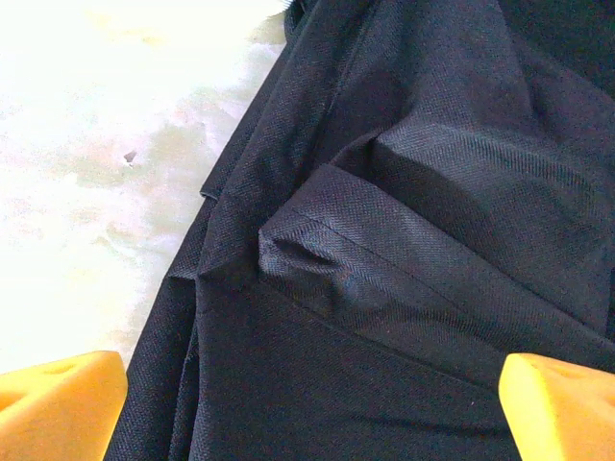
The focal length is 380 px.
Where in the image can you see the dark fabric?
(384, 240)

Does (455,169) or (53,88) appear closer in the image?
(455,169)

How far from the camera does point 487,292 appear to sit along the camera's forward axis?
0.162 m

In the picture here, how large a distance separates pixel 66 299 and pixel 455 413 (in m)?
0.196

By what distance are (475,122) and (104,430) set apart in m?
0.159

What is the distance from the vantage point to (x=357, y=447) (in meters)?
0.181

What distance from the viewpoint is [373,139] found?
0.166m

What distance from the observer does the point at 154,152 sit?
0.189 metres

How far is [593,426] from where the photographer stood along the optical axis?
65mm

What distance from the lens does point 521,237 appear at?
163 mm

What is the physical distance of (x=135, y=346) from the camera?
6.70 inches

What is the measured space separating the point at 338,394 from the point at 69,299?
13.0 cm

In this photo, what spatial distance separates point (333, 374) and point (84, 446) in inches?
4.72

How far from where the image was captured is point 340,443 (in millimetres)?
178

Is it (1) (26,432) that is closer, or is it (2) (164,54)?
(1) (26,432)

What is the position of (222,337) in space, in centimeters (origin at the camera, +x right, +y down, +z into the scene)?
(-3.6, 4.6, 16.0)

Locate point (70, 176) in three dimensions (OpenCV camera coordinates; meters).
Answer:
(-0.110, -0.025, 0.173)

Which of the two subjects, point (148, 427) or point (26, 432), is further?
point (148, 427)
